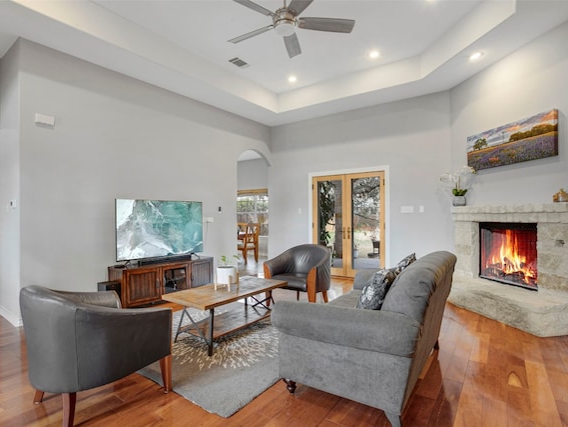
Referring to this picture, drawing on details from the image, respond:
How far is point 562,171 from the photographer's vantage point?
347 cm

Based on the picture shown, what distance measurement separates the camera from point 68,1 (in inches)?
125

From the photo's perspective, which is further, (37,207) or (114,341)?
(37,207)

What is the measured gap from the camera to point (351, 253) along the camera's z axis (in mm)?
6097

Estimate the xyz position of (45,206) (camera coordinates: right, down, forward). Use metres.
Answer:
(-2.74, -0.08, 3.54)

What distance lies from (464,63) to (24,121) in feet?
17.6

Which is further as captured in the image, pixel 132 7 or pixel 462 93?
pixel 462 93

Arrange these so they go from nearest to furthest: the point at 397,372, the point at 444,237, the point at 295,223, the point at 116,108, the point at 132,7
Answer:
the point at 397,372 → the point at 132,7 → the point at 116,108 → the point at 444,237 → the point at 295,223

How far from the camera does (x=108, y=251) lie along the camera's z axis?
411cm

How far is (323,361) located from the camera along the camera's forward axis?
6.34ft

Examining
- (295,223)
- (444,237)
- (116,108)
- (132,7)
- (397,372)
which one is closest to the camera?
(397,372)

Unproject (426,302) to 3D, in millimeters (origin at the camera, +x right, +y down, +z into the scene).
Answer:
(775, 483, 1742)

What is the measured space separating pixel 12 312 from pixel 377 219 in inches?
215

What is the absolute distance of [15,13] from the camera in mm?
2974

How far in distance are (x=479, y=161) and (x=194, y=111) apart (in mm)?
4419

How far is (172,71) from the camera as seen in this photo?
167 inches

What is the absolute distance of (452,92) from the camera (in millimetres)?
5024

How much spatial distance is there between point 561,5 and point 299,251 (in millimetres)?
3802

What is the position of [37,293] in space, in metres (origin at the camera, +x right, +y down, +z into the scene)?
(-1.40, 0.45, 1.76)

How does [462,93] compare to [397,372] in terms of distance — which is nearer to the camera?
[397,372]

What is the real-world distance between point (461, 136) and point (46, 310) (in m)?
5.36

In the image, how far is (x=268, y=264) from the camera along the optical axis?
4.19 meters

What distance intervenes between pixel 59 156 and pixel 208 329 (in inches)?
108
